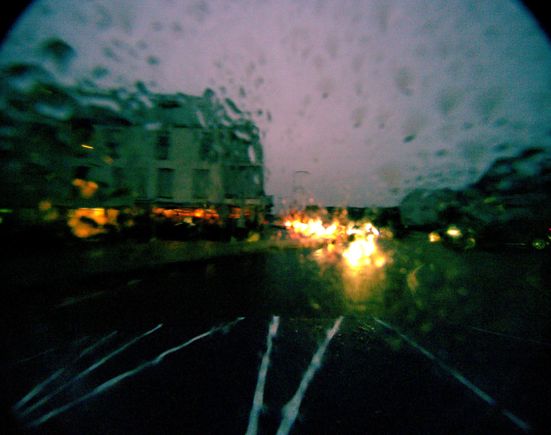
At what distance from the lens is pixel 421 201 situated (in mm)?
45484

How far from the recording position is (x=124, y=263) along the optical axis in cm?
718

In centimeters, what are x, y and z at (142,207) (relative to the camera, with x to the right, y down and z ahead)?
(-1116, -99, 1613)

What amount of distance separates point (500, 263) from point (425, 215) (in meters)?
43.1

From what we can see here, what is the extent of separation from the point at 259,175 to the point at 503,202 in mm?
40530

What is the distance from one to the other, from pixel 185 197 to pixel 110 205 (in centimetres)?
587

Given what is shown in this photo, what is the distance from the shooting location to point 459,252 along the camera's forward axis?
31.7ft

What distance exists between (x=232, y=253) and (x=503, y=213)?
4420 cm

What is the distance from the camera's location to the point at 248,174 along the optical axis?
15958 mm

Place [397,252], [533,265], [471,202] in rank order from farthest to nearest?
[471,202]
[397,252]
[533,265]

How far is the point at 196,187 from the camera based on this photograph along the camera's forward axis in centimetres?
1605

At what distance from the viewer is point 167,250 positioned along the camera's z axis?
9.38 m

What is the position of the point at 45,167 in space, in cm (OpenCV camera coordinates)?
(-1767, -396, 1482)

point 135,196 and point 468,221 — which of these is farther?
point 468,221

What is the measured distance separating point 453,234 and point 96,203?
2452cm

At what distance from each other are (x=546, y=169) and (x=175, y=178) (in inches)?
2032

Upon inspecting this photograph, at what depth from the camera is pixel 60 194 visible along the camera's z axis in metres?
15.4

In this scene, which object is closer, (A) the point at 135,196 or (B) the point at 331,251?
(B) the point at 331,251

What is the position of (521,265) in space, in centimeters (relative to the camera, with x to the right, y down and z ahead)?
(824, 154, 651)

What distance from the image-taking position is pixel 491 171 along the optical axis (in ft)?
106

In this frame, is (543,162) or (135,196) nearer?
(135,196)

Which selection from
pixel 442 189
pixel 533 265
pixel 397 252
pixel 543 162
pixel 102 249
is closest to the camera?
pixel 533 265

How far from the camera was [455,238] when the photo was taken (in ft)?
33.5
